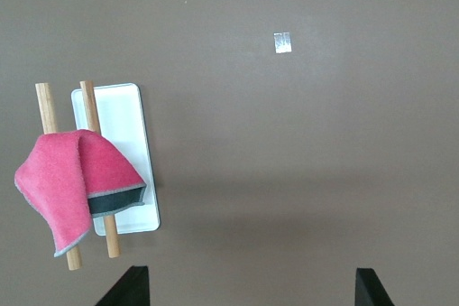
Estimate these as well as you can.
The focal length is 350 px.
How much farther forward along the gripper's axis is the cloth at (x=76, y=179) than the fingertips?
257 mm

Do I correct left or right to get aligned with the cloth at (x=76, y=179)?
Left

